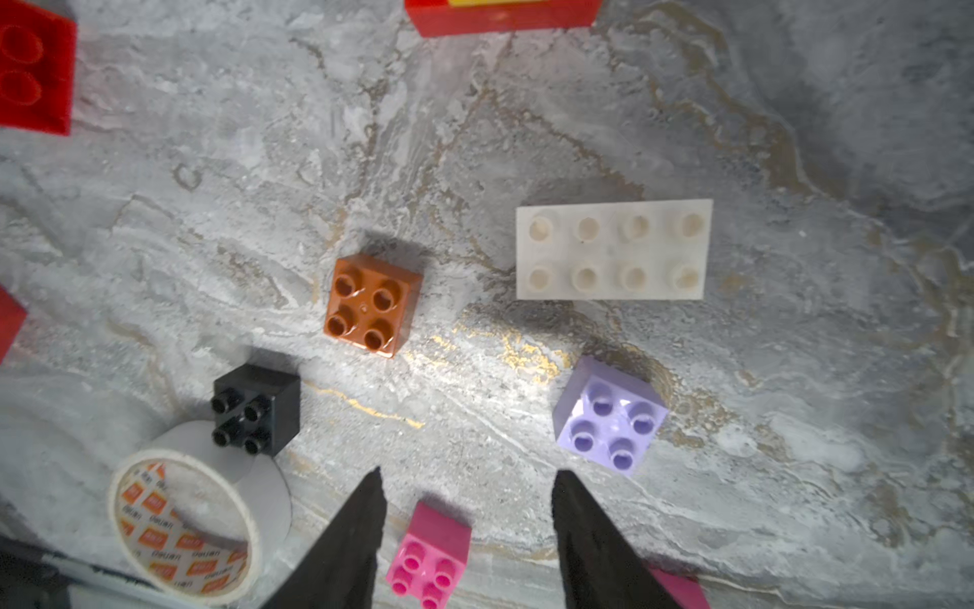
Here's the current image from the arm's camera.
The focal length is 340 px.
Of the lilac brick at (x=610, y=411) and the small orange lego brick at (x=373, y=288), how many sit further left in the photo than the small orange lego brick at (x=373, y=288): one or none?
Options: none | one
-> none
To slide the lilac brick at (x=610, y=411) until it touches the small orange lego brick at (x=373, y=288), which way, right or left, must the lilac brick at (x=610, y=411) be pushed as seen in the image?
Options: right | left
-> left
